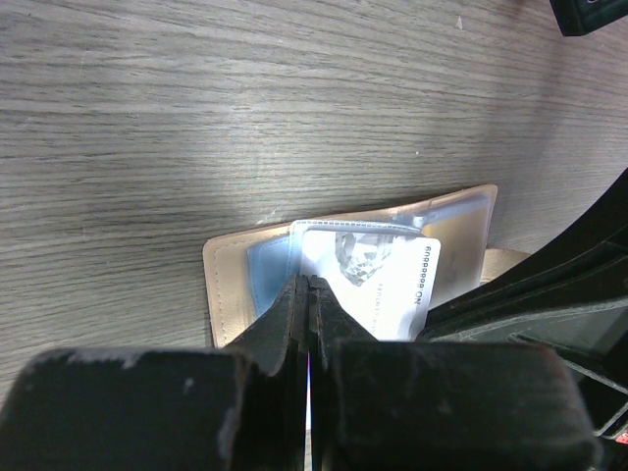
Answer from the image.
The point at (58, 313) sits 113 millimetres from the camera.
Between the point at (568, 125) and the point at (111, 28), the greater distance from the camera belongs to the point at (568, 125).
Comparing how far the point at (175, 332) and the point at (438, 119) are from the camera, the nearer is the point at (175, 332).
